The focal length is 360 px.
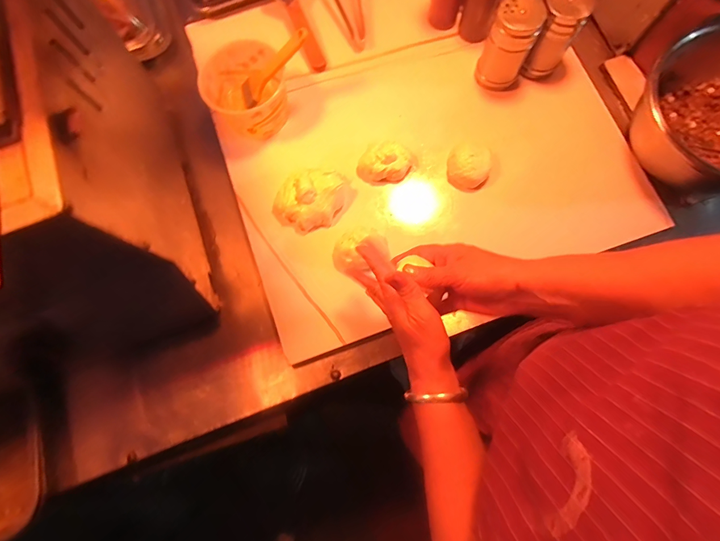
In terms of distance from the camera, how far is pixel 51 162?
275 millimetres

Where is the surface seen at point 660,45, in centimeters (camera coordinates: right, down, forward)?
(42.8, -32.1, 51.8)

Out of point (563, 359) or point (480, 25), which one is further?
point (480, 25)

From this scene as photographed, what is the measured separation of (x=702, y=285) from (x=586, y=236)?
26.4cm

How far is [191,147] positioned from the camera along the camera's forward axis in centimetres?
60.3

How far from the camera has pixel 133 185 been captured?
385mm

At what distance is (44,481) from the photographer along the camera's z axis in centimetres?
45.8

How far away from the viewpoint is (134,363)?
0.510m

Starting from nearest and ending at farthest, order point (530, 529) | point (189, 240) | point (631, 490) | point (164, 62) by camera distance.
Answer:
point (631, 490) → point (530, 529) → point (189, 240) → point (164, 62)

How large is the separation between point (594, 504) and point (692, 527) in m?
0.045

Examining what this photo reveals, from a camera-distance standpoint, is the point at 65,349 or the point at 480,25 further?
the point at 480,25

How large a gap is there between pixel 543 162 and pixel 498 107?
0.366 feet

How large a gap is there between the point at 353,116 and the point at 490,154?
0.227 m

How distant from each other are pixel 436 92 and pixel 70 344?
644 mm

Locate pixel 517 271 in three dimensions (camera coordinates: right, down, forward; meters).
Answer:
(0.142, 0.001, 0.326)

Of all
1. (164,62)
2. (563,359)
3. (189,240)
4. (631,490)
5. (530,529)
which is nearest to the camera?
(631,490)

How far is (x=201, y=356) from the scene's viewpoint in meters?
0.512

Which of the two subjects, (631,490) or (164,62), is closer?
(631,490)

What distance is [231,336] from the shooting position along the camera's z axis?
1.701 ft

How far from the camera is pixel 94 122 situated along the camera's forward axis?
35.0 centimetres

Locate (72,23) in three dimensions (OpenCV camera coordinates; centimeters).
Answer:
(-29.3, -25.2, 37.0)

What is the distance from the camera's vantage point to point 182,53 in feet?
2.046

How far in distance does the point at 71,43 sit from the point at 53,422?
0.451m
